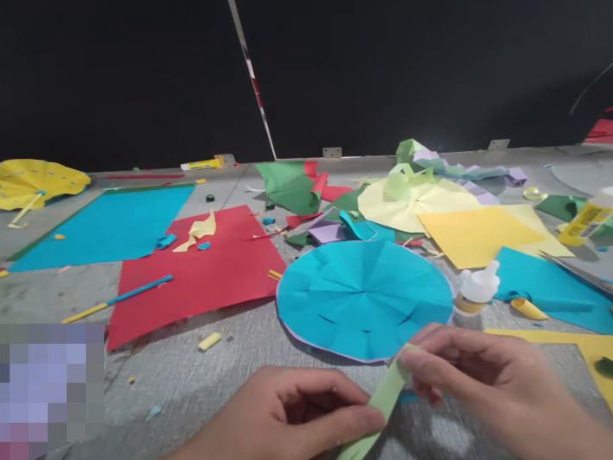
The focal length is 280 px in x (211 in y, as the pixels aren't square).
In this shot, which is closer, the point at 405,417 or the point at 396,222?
the point at 405,417

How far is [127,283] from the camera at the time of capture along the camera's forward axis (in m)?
0.394

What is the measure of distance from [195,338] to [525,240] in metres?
0.459

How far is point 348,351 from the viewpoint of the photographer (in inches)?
10.16

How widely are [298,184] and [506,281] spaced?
1.416 ft

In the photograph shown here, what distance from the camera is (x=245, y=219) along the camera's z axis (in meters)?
0.510

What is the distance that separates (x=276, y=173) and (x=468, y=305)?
1.516 feet

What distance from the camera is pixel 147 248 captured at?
0.467 meters

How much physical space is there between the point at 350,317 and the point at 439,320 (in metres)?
0.093

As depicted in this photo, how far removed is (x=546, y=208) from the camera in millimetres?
447

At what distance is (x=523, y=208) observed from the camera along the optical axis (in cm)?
44.5

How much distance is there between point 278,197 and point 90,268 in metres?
0.329

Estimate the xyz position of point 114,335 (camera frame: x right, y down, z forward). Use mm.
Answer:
(-207, 152, 318)

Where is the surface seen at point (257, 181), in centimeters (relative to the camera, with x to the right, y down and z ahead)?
(-10.6, -14.3, 65.3)

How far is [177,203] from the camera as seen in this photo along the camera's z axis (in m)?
0.603

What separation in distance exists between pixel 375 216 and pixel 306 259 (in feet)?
0.568

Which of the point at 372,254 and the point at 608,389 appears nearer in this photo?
the point at 608,389

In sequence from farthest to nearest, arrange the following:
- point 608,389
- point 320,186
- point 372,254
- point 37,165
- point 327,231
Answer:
point 37,165, point 320,186, point 327,231, point 372,254, point 608,389

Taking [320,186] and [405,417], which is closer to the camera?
[405,417]

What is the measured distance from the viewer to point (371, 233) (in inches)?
16.46

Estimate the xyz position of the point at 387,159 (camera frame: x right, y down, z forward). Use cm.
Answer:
(20.6, -23.5, 69.9)

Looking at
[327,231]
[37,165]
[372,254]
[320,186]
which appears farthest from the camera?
[37,165]

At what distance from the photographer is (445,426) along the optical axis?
0.650 feet
